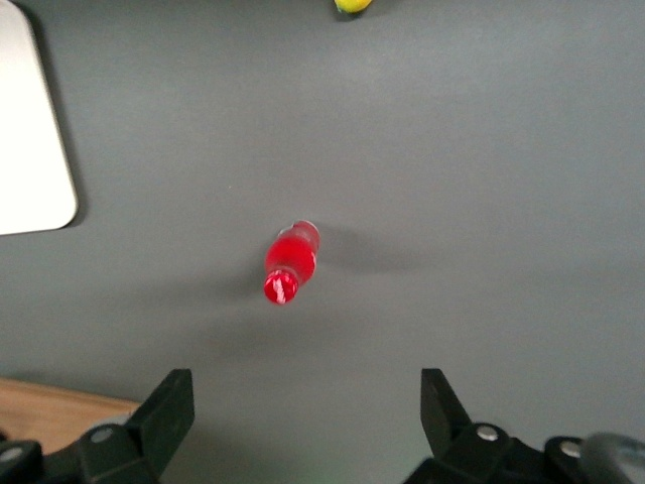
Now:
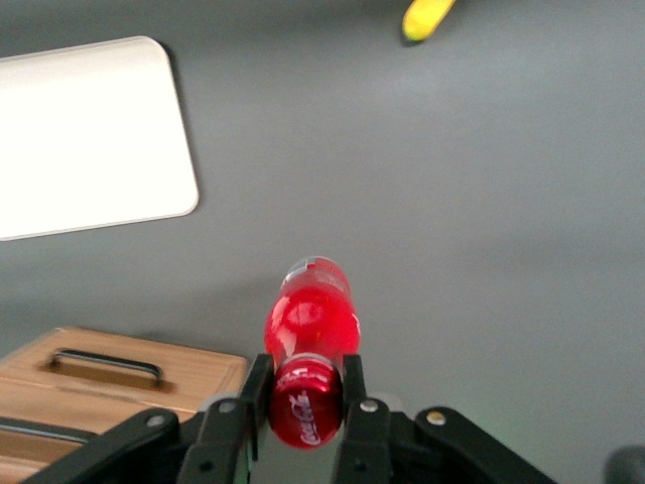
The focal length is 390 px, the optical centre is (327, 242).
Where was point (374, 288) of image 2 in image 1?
[302, 325]
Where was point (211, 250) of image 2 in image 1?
[98, 273]
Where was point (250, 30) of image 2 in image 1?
out of view
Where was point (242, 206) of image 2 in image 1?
[135, 219]
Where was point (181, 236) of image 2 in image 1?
[61, 255]
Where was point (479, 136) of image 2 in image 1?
[431, 138]
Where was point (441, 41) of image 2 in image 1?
[383, 16]
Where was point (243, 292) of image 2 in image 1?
[140, 326]
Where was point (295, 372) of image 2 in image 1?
moved
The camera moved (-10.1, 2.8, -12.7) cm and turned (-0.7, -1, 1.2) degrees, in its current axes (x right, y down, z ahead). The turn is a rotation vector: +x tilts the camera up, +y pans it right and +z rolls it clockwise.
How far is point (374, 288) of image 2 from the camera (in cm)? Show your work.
Match in image 1: (302, 325)
Lens distortion: small
Without the rotation = (302, 325) rotated by (0.7, 1, -1.2) degrees = (311, 320)
Parallax in x = 311 - 374 = -63 px
Pixels from centre = 311 - 327 = -16 px
Depth = (focal length * move right - pixels from centre * move ahead) / parallax = (390 * (-10.1) - (-16) * (-12.7)) / (-63) = (-3939 - 203.2) / (-63) = -4142.2 / (-63) = 65.7 cm
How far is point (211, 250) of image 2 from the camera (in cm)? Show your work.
Match in image 1: (98, 273)
Lens distortion: small
Without the rotation = (98, 273) rotated by (0.7, 1, -1.2) degrees = (108, 273)
Parallax in x = 108 - 211 = -103 px
Pixels from centre = 108 - 327 = -219 px
Depth = (focal length * move right - pixels from centre * move ahead) / parallax = (390 * (-10.1) - (-219) * (-12.7)) / (-103) = (-3939 - 2781.3) / (-103) = -6720.3 / (-103) = 65.2 cm
